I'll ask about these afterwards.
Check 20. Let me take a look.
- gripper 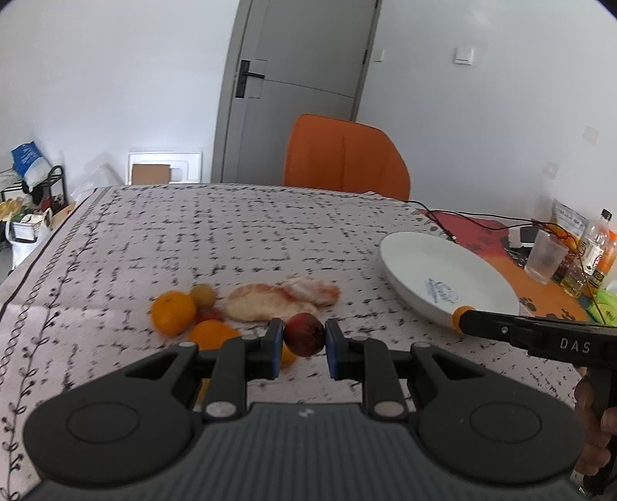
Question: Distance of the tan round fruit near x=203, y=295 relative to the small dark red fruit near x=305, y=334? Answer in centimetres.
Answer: 13.5

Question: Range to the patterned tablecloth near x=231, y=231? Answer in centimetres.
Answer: 37.3

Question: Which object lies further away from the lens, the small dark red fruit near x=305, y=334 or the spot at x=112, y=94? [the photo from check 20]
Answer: spot at x=112, y=94

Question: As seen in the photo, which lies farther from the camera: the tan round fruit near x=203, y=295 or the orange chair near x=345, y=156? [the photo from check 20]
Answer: orange chair

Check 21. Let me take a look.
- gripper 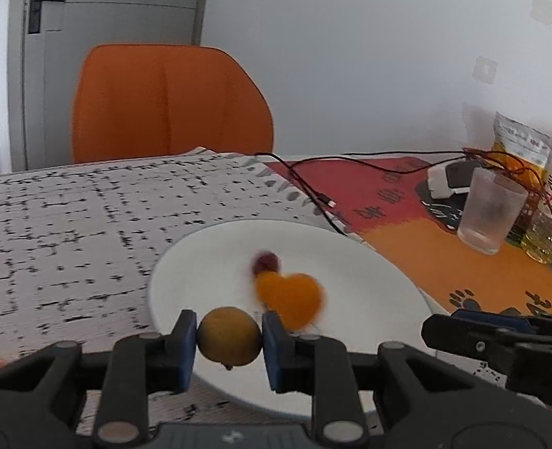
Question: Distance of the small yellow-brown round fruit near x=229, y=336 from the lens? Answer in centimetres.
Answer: 12.9

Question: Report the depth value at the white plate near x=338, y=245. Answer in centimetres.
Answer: 34.0

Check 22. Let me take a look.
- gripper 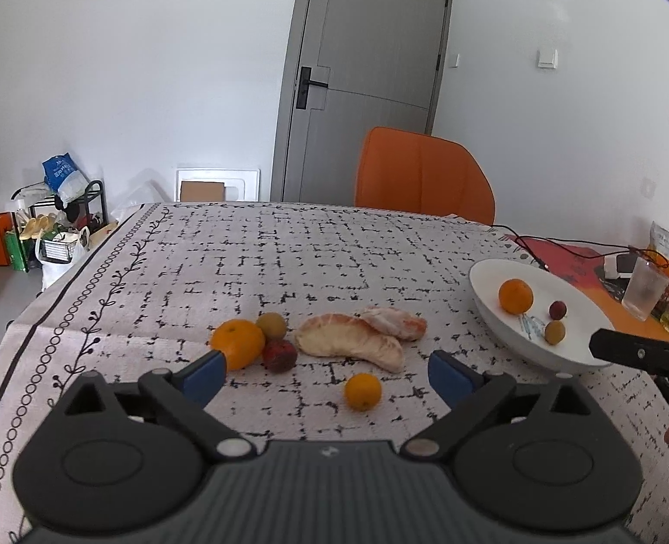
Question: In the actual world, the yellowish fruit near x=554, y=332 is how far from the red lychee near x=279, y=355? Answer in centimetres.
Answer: 27.8

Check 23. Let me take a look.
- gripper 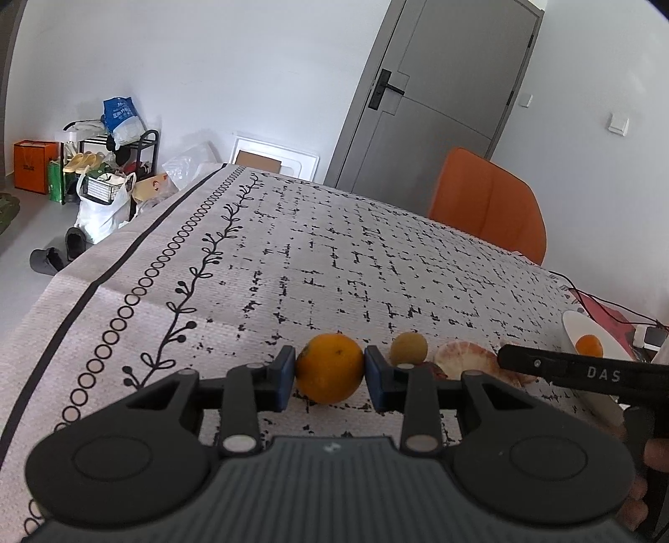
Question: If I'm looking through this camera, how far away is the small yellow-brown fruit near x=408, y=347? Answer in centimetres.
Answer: 19.9

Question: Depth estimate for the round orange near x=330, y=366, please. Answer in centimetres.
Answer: 13.6

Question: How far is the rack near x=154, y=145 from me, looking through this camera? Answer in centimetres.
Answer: 142.7

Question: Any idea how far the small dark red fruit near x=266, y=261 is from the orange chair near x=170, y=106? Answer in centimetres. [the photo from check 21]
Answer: 60.6

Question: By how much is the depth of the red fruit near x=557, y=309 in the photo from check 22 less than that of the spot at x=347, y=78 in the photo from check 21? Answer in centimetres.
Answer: 71.6

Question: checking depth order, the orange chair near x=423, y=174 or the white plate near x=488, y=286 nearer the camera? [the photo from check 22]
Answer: white plate

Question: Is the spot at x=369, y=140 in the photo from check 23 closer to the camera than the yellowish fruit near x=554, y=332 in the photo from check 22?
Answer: no

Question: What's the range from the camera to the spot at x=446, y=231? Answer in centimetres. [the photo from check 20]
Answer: 56.1

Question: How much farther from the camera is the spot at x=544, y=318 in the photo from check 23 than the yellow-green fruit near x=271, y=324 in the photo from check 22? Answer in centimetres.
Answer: 12.3

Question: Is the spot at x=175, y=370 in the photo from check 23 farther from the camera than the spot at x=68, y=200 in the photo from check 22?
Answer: no

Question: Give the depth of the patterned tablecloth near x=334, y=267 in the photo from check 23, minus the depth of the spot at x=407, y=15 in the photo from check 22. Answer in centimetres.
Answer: -106.2

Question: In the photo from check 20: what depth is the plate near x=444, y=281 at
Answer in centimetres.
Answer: 36.7

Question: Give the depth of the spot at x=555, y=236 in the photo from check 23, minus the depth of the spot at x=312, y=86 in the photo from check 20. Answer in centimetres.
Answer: -47.5

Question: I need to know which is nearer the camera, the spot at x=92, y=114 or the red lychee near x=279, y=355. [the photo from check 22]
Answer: red lychee near x=279, y=355

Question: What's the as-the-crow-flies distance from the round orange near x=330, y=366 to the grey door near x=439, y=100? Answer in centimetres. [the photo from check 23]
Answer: 173.9

